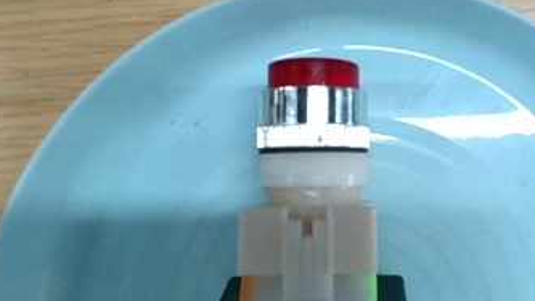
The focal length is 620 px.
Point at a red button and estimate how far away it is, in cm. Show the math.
Position in the image: (298, 71)
Edges: (269, 72), (357, 72)
Apparent span = 357 - 269 = 88 px
Real span ≈ 2.2 cm
Depth = focal length · real span / apparent span = 620 · 2.2 / 88 = 15.5 cm
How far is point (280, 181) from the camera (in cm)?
14.7
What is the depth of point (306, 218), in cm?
14.5
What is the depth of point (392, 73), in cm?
17.7
